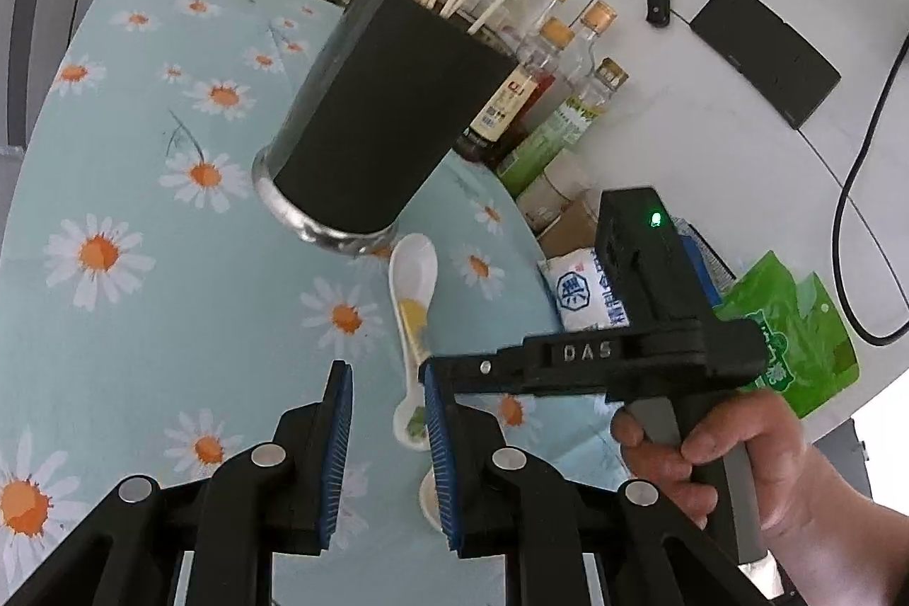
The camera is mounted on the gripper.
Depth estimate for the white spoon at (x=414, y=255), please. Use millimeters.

Roughly 292 millimeters

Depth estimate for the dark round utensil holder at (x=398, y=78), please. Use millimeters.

Roughly 214 millimeters

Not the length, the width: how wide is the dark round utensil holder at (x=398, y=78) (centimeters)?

Roughly 9.7 centimeters

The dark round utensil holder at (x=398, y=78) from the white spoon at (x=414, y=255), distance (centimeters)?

Roughly 12.0 centimeters

